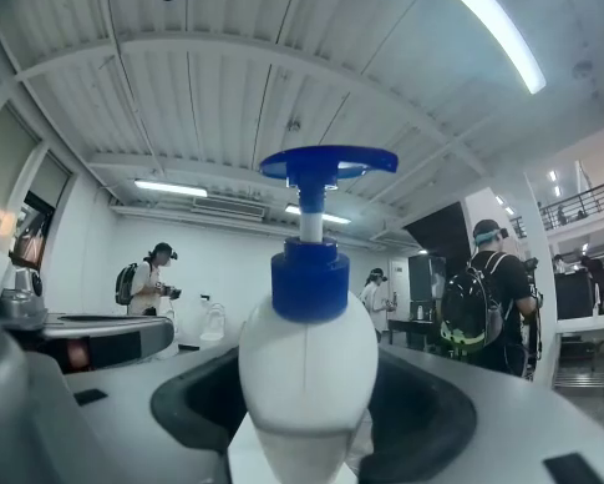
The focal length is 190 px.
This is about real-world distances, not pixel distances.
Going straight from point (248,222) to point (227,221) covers forty centimetres.
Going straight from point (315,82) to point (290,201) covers two hundred seventeen centimetres.
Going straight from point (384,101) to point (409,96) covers thirty-six centimetres.
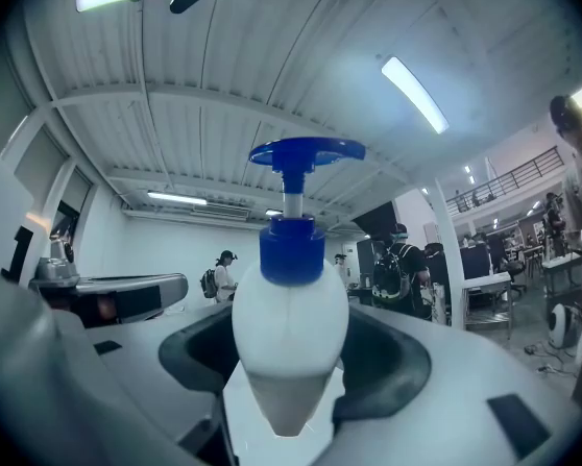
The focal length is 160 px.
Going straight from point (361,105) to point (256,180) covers two hundred seven centimetres.
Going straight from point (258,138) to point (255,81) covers seventy-five centimetres.
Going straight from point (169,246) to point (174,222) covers sixty-three centimetres.
